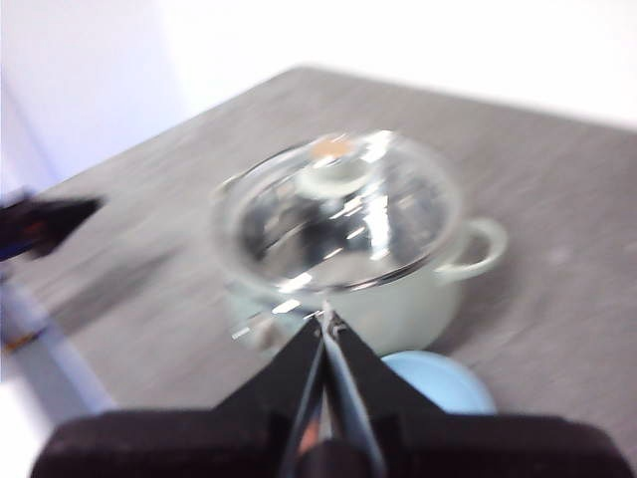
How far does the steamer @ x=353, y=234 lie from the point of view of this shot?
523 millimetres
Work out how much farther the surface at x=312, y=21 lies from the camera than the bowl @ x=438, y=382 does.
644 millimetres
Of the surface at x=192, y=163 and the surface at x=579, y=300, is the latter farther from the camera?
No
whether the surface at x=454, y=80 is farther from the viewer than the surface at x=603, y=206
Yes
